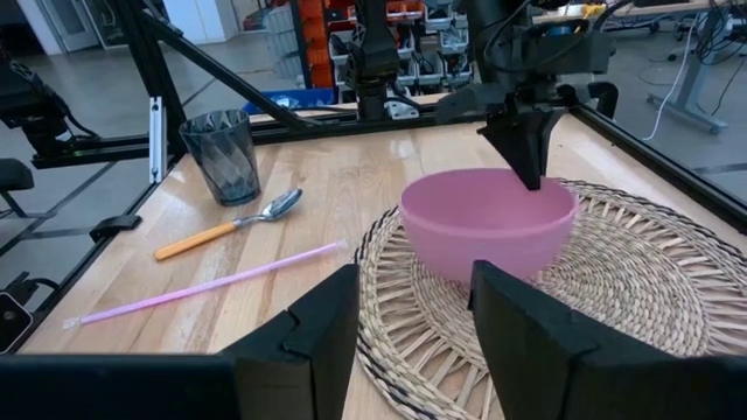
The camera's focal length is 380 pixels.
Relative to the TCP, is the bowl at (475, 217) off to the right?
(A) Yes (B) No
A

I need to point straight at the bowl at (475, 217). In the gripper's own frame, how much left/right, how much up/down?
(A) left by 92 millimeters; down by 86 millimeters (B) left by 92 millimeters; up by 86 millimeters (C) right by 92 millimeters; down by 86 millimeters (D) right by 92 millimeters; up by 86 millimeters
C

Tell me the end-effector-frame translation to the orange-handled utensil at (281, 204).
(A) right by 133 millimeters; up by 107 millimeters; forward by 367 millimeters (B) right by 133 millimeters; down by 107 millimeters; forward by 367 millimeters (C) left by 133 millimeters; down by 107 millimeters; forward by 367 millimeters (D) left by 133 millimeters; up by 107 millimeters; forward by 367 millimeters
C

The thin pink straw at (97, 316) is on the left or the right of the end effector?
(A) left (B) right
A

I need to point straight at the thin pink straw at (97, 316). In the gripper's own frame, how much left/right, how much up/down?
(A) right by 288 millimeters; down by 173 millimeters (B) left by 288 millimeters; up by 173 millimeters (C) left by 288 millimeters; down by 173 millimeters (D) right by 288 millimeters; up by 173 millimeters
C

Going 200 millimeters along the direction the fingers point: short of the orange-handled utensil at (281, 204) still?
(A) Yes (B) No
A

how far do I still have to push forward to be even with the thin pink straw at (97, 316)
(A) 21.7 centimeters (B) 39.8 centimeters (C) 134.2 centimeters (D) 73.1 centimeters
A

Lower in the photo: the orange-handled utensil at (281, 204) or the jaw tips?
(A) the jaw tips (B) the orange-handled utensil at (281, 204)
A

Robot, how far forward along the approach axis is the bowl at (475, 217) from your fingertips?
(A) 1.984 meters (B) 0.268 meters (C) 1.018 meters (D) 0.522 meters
B

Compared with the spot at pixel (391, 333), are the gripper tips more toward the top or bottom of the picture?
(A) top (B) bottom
A

